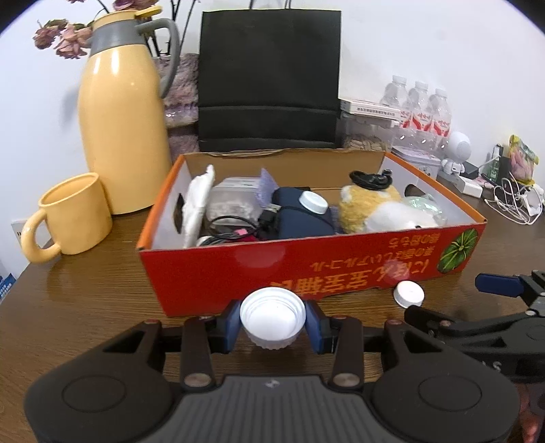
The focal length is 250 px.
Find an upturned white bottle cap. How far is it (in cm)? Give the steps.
Pixel: (273, 317)
Edge pixels: (264, 287), (283, 348)
Size in pixels = √((283 − 264)² + (348 − 287)²) = 64 px
True size ≈ 3.8 cm
Depth = focal length × true size ÷ size in pixels = 250 × 3.8 ÷ 64 = 14.8 cm
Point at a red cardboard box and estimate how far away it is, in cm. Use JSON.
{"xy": [307, 259], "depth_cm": 17.5}
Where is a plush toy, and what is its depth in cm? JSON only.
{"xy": [371, 208], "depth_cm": 23.8}
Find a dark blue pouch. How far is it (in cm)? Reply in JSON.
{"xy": [300, 218], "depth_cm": 23.5}
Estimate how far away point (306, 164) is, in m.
0.370
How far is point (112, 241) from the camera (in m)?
0.279
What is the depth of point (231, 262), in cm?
16.4
